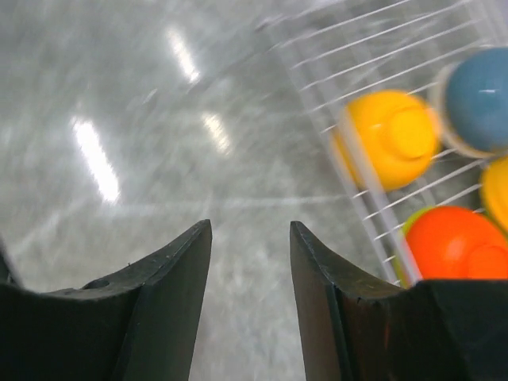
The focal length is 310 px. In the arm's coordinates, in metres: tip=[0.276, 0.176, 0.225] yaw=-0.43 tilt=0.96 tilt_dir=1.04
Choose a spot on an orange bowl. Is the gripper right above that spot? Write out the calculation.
Orange bowl: pixel (454, 242)
Where the gripper would land: (229, 219)
Offset right in the picture ~ 0.210 m
Offset up in the picture ~ -0.020 m
Picture right, in the arm's axes = (cos(yaw), sin(yaw)) = (cos(-0.43), sin(-0.43)) = (0.909, -0.417)
Picture up, in the arm's axes = (-sin(yaw), cos(yaw)) = (0.417, 0.909)
Move = offset right * picture right + offset up * picture up = 0.210 * (0.909, -0.417) + (-0.020) * (0.417, 0.909) = (0.183, -0.106) m
New position = tip + move = (0.276, 0.176) + (0.183, -0.106) = (0.459, 0.070) m
Distance to move = sqrt(0.183**2 + (-0.106)**2) = 0.211 m
Lined up (within 0.02 m)? 0.211 >= 0.02, so no
